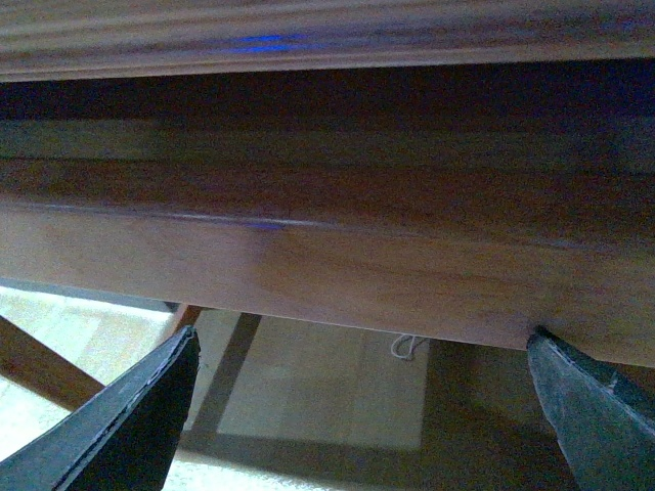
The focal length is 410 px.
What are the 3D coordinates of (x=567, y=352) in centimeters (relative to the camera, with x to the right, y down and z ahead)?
(5.3, 2.2, 8.9)

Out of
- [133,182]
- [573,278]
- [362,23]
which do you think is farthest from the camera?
[133,182]

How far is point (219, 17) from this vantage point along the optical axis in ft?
0.213

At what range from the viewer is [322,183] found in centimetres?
10.0

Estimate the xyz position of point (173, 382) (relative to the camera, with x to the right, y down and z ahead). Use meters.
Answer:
(-0.032, 0.028, 0.085)

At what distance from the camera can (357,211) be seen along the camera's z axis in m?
0.091

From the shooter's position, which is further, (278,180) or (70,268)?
(70,268)

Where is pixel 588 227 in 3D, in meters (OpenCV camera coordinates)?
(0.051, -0.004, 0.080)

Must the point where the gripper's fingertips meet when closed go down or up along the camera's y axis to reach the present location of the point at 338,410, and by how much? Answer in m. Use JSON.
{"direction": "down", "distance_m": 0.275}

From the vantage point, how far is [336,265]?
99mm

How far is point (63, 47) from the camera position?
0.255 feet

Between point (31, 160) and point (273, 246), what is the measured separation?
93mm

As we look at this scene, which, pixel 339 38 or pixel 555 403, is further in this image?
pixel 555 403

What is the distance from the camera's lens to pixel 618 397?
7.4cm

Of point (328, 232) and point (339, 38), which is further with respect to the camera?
point (328, 232)

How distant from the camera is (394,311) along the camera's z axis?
108 millimetres

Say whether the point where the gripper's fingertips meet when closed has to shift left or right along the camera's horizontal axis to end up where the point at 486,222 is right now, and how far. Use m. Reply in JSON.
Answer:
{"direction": "right", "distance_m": 0.025}

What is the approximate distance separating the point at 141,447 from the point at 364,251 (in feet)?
0.193

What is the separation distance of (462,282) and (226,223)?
5.7 cm

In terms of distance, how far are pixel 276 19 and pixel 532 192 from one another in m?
0.063

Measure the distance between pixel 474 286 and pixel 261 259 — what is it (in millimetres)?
52

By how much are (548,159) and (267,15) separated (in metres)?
0.076

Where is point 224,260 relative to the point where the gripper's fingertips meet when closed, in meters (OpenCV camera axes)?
(-0.035, -0.020, 0.008)

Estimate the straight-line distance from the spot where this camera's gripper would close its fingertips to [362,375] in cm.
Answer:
72.0

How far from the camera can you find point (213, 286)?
4.74 inches

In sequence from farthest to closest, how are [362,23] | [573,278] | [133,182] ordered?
[133,182] > [573,278] > [362,23]

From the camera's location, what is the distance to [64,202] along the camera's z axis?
11.1 cm
